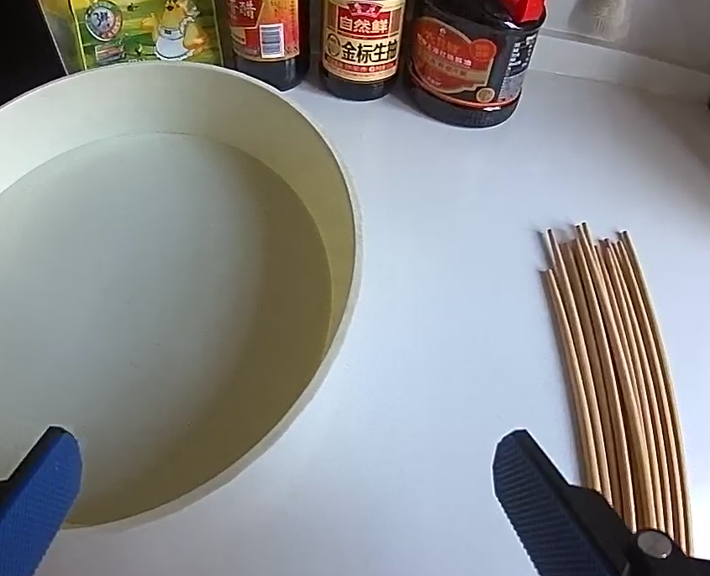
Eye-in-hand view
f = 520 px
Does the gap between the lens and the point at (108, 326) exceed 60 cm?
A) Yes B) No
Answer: B
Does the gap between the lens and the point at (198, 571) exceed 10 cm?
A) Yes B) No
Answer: A
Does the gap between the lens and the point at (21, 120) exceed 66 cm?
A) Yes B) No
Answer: B
